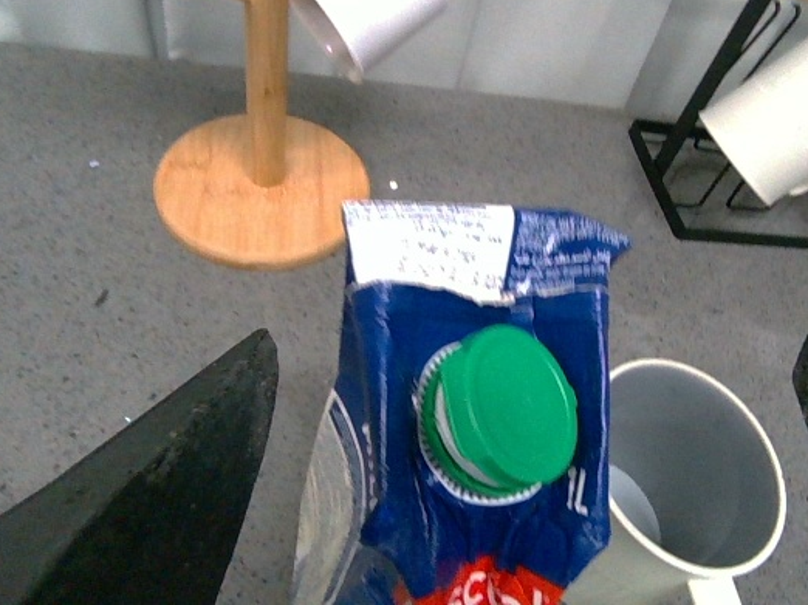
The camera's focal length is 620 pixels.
Before the grasp: does the green cap fit within a 0.6 in grip aperture? Write 1 for yes and 0 for no.

0

